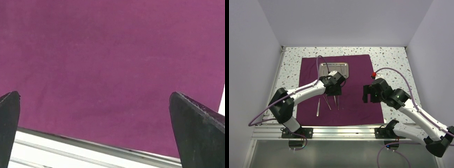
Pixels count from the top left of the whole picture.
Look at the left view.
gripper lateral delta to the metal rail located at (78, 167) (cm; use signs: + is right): -2.2
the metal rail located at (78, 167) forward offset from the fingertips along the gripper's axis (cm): 4.2
